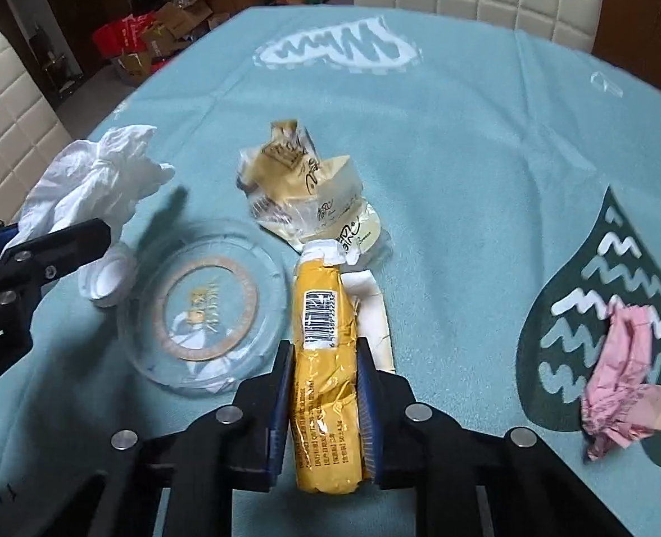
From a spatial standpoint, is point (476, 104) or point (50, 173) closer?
point (50, 173)

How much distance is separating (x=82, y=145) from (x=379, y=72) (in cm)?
23.1

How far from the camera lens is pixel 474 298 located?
148 mm

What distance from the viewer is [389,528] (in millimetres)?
104

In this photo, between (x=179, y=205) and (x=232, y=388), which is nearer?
(x=232, y=388)

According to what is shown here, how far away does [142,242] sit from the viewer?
0.613ft

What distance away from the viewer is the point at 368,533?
0.339ft

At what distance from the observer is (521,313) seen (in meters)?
0.141

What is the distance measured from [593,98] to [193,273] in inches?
14.41

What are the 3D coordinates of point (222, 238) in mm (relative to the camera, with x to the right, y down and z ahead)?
(-59, -16, 181)

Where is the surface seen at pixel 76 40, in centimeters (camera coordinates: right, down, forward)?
(-247.8, -222.0, 211.7)

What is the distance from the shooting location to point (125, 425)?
132 mm

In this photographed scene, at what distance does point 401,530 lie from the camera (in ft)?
0.337

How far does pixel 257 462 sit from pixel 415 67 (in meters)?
0.301

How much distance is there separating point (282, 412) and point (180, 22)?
2314 mm

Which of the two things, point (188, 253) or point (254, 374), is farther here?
point (188, 253)

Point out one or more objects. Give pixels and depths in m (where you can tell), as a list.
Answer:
- clear lid (204,307)
- snack packet (325,369): 0.103 m
- table (491,149): 0.196 m

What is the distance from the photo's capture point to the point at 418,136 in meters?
0.206
